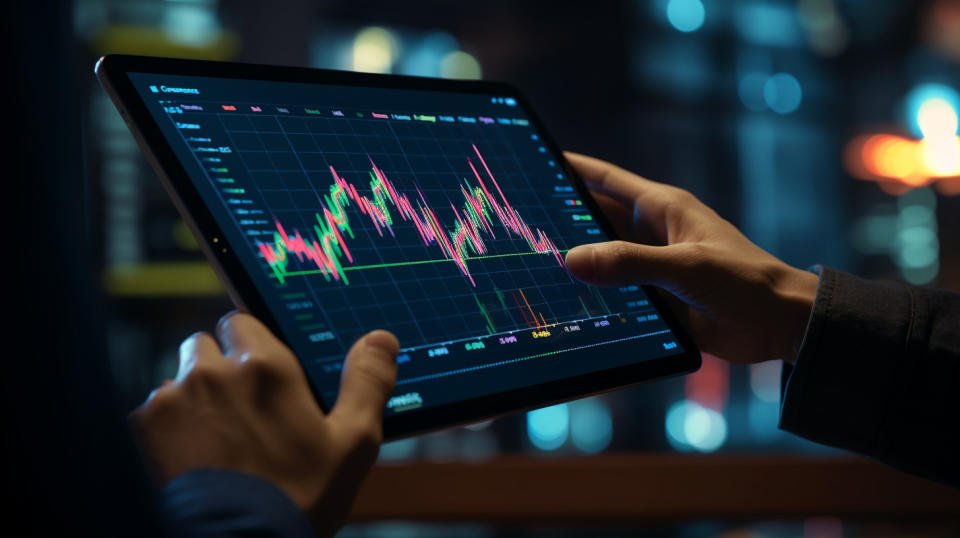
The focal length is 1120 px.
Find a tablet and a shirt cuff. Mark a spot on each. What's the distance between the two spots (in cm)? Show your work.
Tablet: at (396, 231), depth ≈ 47.3 cm
Shirt cuff: at (846, 361), depth ≈ 52.7 cm
Gap across the image ≈ 21.7 cm
Depth gap = 52.7 − 47.3 = 5.4 cm
Straight-line distance = √(gap across the image² + depth gap²) = √(21.7² + 5.4²) = 22.4 cm
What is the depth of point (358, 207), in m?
0.467
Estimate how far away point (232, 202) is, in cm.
43.5
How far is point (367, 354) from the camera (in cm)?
41.1
